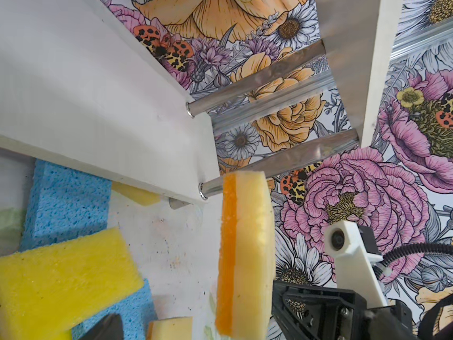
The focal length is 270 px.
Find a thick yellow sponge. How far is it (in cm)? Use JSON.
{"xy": [48, 286], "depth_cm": 21.6}
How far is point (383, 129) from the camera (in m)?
0.729
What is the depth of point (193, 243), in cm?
52.8
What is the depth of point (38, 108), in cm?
22.4
